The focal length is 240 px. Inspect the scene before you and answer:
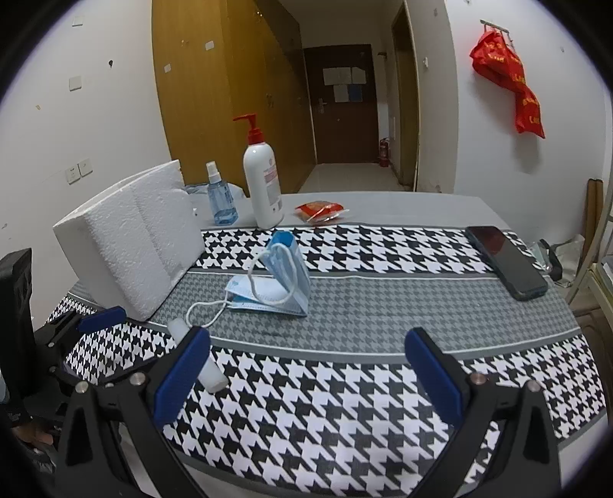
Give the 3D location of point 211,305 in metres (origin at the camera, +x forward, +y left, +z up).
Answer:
(0.267, 0.117, -0.055)

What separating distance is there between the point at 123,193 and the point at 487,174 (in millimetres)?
1517

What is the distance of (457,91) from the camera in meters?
0.77

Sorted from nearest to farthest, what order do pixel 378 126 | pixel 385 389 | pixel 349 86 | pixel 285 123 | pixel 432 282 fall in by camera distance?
1. pixel 385 389
2. pixel 432 282
3. pixel 285 123
4. pixel 349 86
5. pixel 378 126

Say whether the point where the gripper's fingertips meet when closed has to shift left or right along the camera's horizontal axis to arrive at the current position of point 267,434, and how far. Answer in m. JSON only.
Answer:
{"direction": "left", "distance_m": 0.031}

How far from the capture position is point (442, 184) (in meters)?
1.27

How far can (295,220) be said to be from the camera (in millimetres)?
421

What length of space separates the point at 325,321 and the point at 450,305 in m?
0.14

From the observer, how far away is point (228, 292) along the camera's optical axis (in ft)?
0.92

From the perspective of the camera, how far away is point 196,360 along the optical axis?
0.09 meters

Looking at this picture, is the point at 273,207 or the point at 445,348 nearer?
the point at 445,348

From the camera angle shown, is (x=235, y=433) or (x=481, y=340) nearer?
(x=235, y=433)

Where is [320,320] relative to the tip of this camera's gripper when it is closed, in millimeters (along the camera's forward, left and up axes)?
(104, -13, -24)

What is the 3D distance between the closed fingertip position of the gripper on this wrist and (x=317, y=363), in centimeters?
8.5

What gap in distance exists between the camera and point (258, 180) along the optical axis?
0.35 m

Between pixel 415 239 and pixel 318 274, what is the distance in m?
0.16

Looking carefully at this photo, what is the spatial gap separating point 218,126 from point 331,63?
2766 mm

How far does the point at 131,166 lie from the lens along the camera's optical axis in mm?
1065

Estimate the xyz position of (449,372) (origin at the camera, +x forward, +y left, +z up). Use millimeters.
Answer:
(68, -53, -41)

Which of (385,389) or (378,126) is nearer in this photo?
(385,389)

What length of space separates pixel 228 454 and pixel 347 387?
0.372 feet

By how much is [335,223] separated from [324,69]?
3.72 meters

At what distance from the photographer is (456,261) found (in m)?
0.28

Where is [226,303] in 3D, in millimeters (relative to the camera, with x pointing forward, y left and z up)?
(263, 95, -51)

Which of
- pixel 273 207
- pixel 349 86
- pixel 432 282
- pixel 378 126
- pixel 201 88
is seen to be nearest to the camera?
pixel 432 282

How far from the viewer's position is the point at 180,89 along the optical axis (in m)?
1.07

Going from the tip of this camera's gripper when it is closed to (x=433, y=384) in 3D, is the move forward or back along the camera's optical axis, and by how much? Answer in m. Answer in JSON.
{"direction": "back", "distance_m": 0.055}
